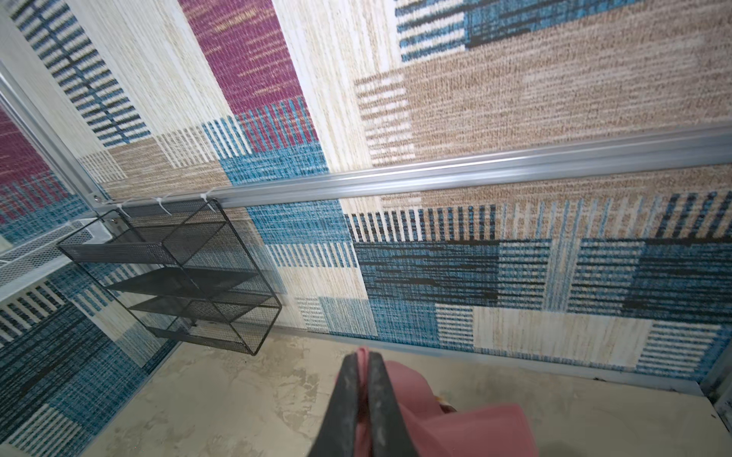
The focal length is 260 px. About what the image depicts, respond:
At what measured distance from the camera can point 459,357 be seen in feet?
1.713

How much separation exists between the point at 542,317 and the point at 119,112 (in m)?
0.839

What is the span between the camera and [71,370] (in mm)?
596

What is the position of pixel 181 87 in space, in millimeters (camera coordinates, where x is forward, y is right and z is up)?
(407, -285, 204)

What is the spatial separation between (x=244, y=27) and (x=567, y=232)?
1.671ft

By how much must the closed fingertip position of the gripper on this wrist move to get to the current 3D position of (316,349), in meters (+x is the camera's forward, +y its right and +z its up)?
(0.524, -0.107, -0.229)

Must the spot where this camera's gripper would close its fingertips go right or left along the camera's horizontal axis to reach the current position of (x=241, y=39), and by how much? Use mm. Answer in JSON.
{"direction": "left", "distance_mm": 158}

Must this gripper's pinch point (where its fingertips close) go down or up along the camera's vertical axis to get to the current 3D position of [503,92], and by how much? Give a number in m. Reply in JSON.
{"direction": "up", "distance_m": 0.193}

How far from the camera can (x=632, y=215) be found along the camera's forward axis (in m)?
0.329

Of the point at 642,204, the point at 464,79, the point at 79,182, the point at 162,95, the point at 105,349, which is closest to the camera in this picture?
the point at 464,79

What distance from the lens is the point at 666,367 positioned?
1.389 ft

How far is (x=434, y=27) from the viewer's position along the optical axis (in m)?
0.279

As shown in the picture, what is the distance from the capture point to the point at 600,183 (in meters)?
0.321

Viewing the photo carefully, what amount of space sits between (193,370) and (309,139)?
643 mm

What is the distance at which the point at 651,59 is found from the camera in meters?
0.247

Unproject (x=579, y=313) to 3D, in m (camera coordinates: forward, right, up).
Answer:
(0.426, 0.361, -0.138)

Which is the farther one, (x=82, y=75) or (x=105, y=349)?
(x=105, y=349)

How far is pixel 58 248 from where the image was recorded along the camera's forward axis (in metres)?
0.500

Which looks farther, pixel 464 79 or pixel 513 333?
pixel 513 333

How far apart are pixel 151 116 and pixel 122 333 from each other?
573mm

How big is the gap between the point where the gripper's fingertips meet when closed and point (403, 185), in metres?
0.286

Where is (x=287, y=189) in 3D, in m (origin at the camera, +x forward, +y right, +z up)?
(0.417, -0.120, 0.054)

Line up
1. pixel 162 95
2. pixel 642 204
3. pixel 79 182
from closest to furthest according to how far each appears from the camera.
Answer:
pixel 642 204 → pixel 162 95 → pixel 79 182

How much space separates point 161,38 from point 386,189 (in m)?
0.383

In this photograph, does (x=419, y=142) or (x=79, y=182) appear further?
(x=79, y=182)

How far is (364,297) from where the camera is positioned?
22.30 inches

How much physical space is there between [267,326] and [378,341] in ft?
0.864
